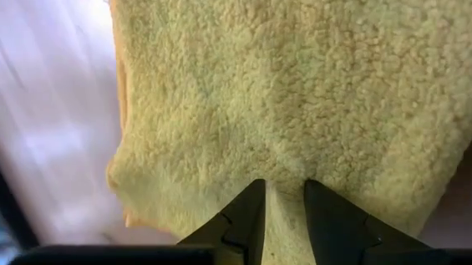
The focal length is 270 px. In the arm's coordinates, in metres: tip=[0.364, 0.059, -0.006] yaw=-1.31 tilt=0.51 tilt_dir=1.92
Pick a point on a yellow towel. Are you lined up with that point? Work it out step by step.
Yellow towel: pixel (283, 187)
Going straight down, the gripper lands at: (292, 190)
Offset right in the picture ≈ -0.004 m
Offset up in the picture ≈ 0.001 m
Picture right, in the arm's axes = (cos(yaw), sin(yaw)) = (cos(-1.31), sin(-1.31)) = (0.258, -0.966)
Picture up, in the arm's axes = (-sin(yaw), cos(yaw)) = (0.966, 0.258)
Move = offset right · picture right + offset up · picture up = -0.004 · (0.258, -0.966) + 0.001 · (0.966, 0.258) = (0.000, 0.004) m
New position = tip + move = (0.364, 0.059) + (0.000, 0.004) = (0.364, 0.063) m
Length of the move = √(0.000² + 0.004²) = 0.004 m
Lined up (within 0.02 m)? 0.004 < 0.02, so yes
